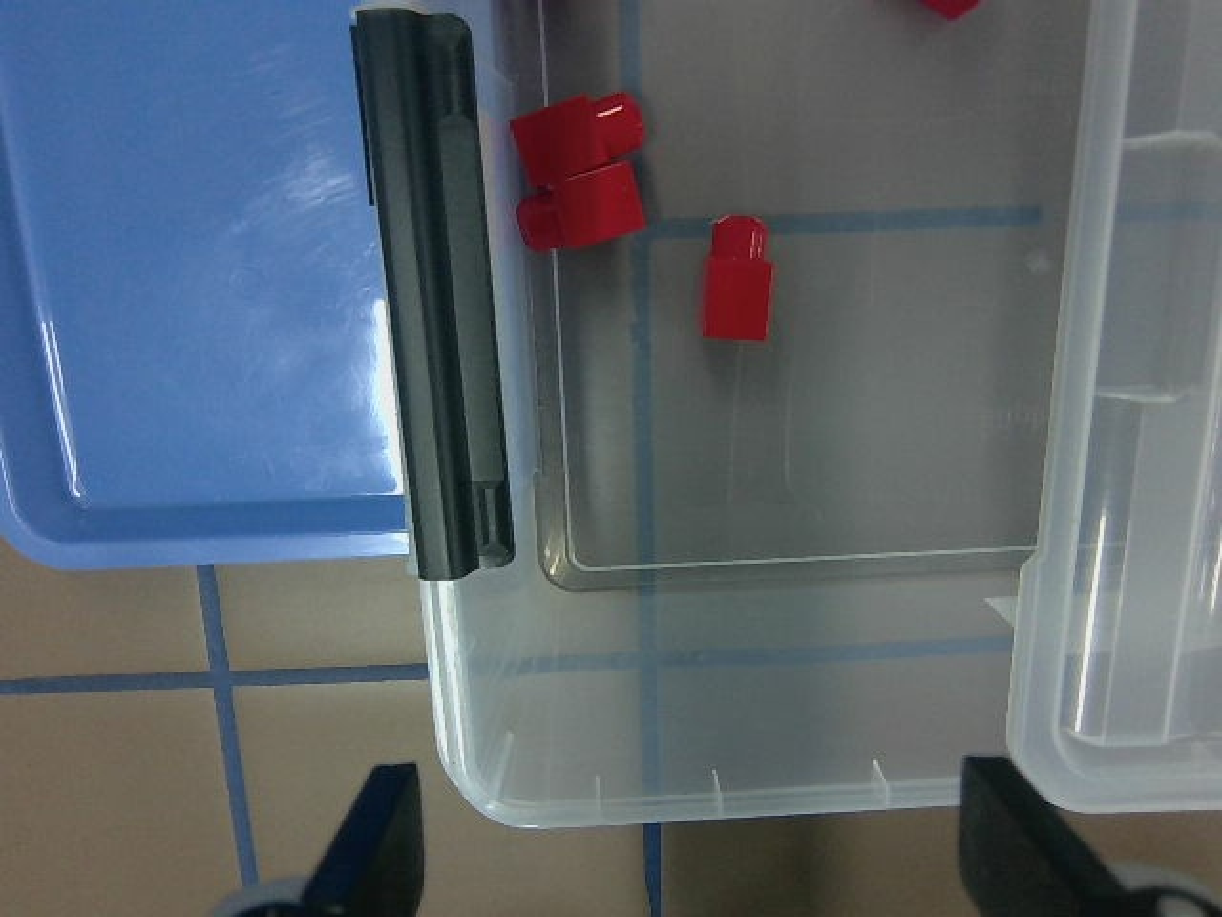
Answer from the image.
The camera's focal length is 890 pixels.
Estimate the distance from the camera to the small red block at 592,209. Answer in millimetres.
approx. 417 millimeters
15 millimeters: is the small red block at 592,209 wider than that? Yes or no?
yes
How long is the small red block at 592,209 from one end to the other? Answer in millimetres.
approx. 58 millimeters
